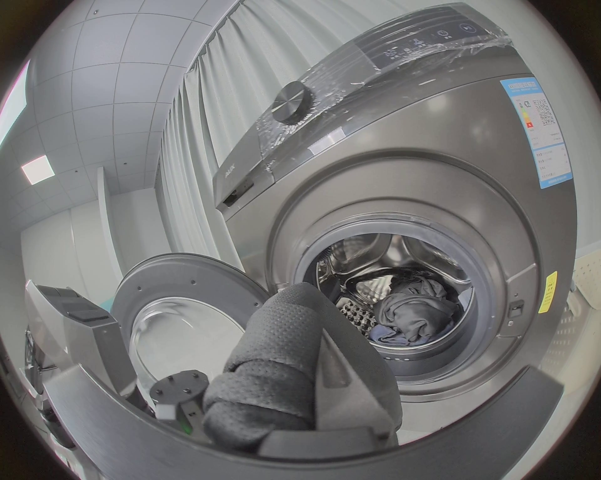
Can you tell how far the open door at x=181, y=293 is from the camera in centimeters?
Answer: 26.0 centimeters
If you stretched a string from the surface at x=272, y=167 straight to the open door at x=181, y=293, how long would it be in centimeters?
Answer: 28.5 centimeters
Depth of the surface at x=363, y=178 from the viewer in centimeters?
Answer: 17.2 centimeters
Let me know the depth of the surface at x=379, y=185. [centimeters]
Answer: 16.5 centimeters
I need the actual distance from the surface at x=233, y=109 to the surface at x=379, y=185, not the on-screen one. [centimeters]
Answer: 121.2 centimeters
What's the depth of the surface at x=233, y=109 in this frame in centimeters?
Answer: 86.6 centimeters
Give me the depth of the surface at x=355, y=197. [centimeters]
Answer: 18.7 centimeters
